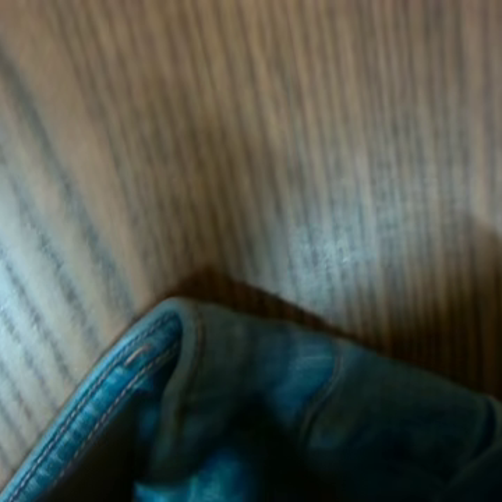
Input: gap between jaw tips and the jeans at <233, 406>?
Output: about 9 millimeters
